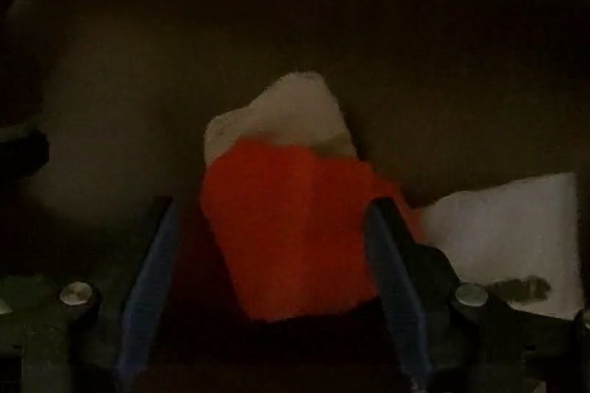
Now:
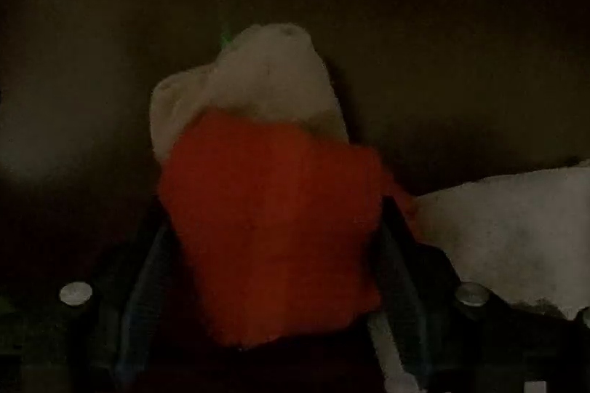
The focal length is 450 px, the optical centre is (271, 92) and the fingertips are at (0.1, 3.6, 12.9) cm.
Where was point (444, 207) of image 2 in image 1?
[440, 213]
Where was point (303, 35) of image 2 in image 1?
[320, 79]
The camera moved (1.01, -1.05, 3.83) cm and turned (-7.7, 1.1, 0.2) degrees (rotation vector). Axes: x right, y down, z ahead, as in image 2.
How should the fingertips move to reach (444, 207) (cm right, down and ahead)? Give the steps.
In image 1: (440, 213)
Lens distortion: significant, but it mostly cancels in the depth
Corrected for the turn = (440, 213) rotated by (7.7, -1.1, -0.2) degrees = (426, 149)
Disparity in y = 149 - 207 = -58 px
Pixels from centre = 149 - 92 = 57 px
Depth = (focal length * move down - pixels from centre * move ahead) / disparity = (450 * (-1.05) - 57 * 3.83) / (-58) = (-472.5 - 218.31) / (-58) = -690.81 / (-58) = 11.9 cm
Right of the camera ≈ 5.0 cm
Down from the camera ≈ 3.3 cm
From the fingertips = (right, down, depth) - fingertips = (5.0, 3.3, 11.9) - (0.1, 3.6, 12.9) = (4.9, -0.3, -1.0) cm
Would the fingertips close on that exact spot? maybe
